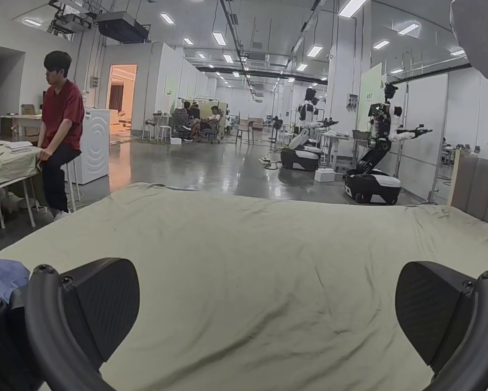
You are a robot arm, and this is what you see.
**distance camera the spot at (x=277, y=309)
[centimeters] Number only.**
47

**So how far away from us is the spot at (x=211, y=138) in this picture? [centimeters] Number only.**
700

**Find the distance between the spot at (x=207, y=291) and the spot at (x=436, y=33). [centimeters] Number only.**
1022

**Tell me how far into the scene the spot at (x=385, y=95) sits, measured from the camera. [centimeters] Number only.**
237

**For the spot at (x=207, y=291) and the spot at (x=271, y=256), whose distance to the camera is larger?**
spot at (x=271, y=256)

**the spot at (x=199, y=171) vs the spot at (x=436, y=33), which is further away**
spot at (x=436, y=33)

